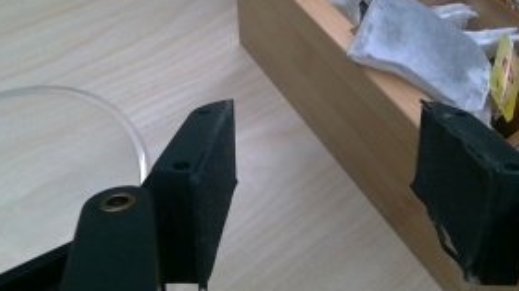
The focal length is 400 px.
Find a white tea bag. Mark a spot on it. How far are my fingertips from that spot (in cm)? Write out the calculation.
Where the fingertips would meet: pixel (329, 139), depth ≈ 11.4 cm
White tea bag: pixel (410, 43), depth ≈ 14.9 cm
Ahead = object depth - fingertip depth = 14.9 - 11.4 = 3.5 cm
Right of the fingertips ≈ 3.3 cm
Down from the fingertips ≈ -3.3 cm
Distance = √(ahead² + right² + down²) = √(3.5² + 3.3² + (-3.3)²) = 5.8 cm
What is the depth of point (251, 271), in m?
0.183
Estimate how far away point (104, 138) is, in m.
0.215
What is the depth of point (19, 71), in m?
0.236
